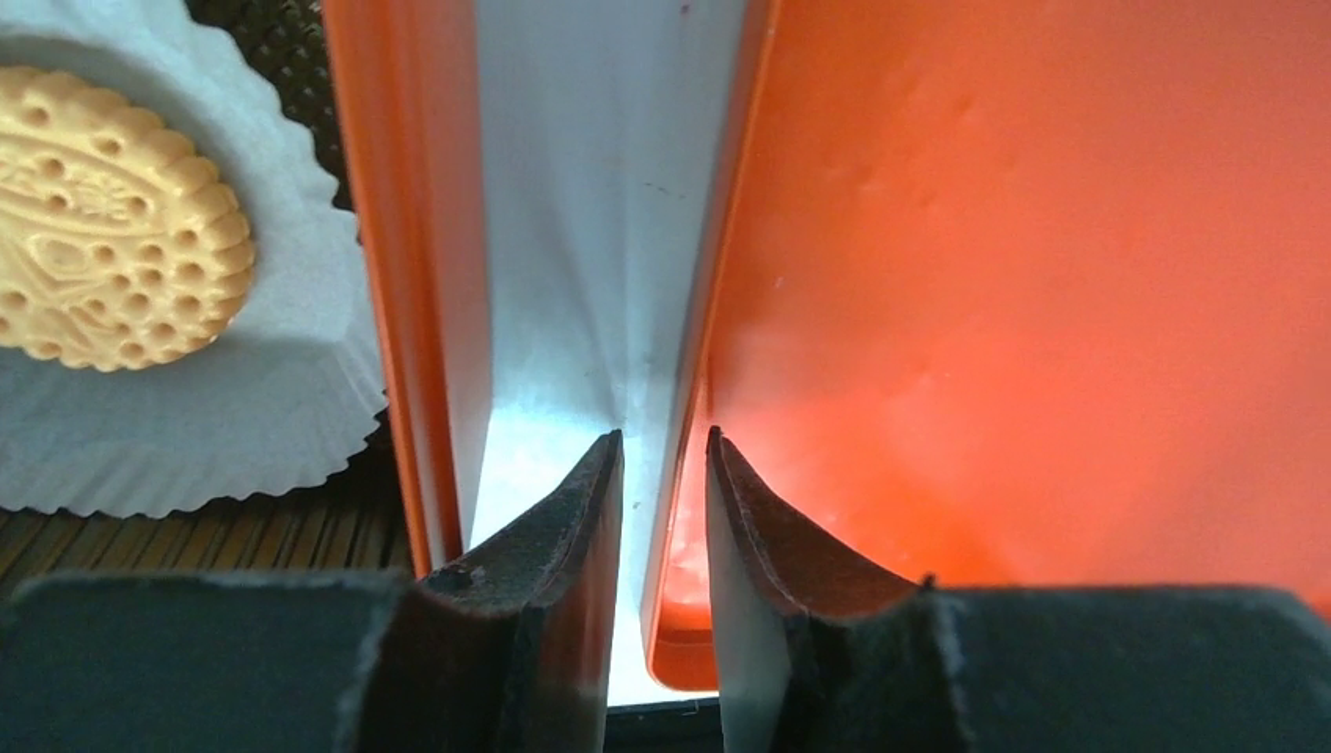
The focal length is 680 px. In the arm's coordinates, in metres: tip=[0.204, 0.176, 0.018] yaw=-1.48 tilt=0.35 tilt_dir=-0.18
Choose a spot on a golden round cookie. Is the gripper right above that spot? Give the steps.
Golden round cookie: pixel (126, 250)
Spot straight below the gripper: (661, 436)
Gap right in the image ≈ -0.084 m
Gap up in the image ≈ 0.055 m
Image right, in the arm's axes = (cos(yaw), sin(yaw)) = (cos(-1.48), sin(-1.48)) = (0.091, -0.996)
Image up, in the arm's axes = (-sin(yaw), cos(yaw)) = (0.996, 0.091)
Move = gap right × image right + gap up × image up = -0.084 × (0.091, -0.996) + 0.055 × (0.996, 0.091) = (0.047, 0.089) m
New position = tip + move = (0.204, 0.176) + (0.047, 0.089) = (0.251, 0.265) m
Length of the move = √(0.047² + 0.089²) = 0.101 m
Lined up (within 0.02 m)? 0.101 ≥ 0.02, so no
